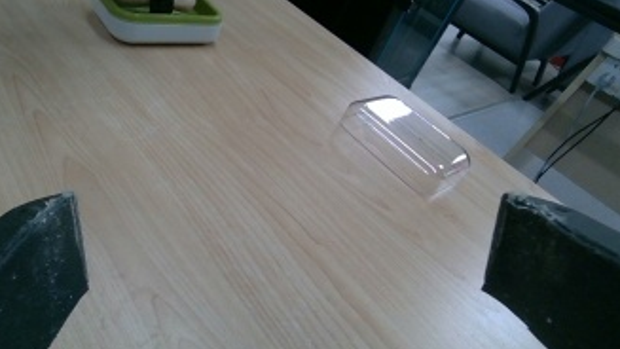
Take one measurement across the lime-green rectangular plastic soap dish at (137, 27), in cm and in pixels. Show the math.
Real size: about 13.7 cm
Edge pixels: (93, 7), (220, 23)
Apparent size = sqrt((220 - 93)^2 + (23 - 7)^2) = 128 px
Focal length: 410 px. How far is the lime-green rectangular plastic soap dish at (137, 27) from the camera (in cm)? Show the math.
Distance = focal length * real size / apparent size = 410 * 13.7 / 128 = 43.9 cm
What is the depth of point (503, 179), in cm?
47.2
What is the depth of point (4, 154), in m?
0.280
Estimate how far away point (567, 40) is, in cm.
233.3
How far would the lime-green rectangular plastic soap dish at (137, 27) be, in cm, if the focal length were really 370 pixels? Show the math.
Distance = focal length * real size / apparent size = 370 * 13.7 / 128 = 39.6 cm
